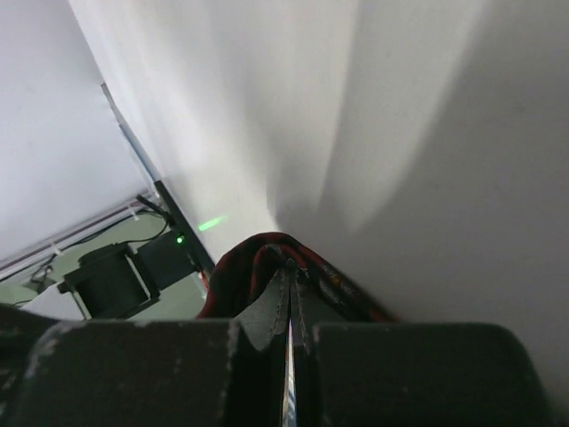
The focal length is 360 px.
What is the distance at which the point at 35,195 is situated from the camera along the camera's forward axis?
25.11 inches

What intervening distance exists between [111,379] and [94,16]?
0.364 m

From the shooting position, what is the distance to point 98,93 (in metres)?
0.568

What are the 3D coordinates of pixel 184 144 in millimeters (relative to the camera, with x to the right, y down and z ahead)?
(-70, -48, 260)

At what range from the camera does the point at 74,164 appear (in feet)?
2.093

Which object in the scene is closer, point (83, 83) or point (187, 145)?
point (187, 145)

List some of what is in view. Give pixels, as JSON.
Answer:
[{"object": "tie", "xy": [238, 270]}]

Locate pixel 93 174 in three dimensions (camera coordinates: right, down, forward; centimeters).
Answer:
(-35.0, -7.0, 67.8)

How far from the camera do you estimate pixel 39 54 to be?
483 millimetres

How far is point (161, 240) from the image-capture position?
0.453 m

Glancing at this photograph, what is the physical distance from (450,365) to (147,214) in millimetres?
773

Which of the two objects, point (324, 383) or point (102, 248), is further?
point (102, 248)

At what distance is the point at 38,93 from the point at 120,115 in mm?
110

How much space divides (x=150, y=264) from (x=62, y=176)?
327 millimetres

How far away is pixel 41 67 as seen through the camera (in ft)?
1.624

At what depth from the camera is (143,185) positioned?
0.774m

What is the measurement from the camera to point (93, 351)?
3.7 cm

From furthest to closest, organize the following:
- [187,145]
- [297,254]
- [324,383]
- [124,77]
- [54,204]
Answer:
[54,204], [124,77], [187,145], [297,254], [324,383]
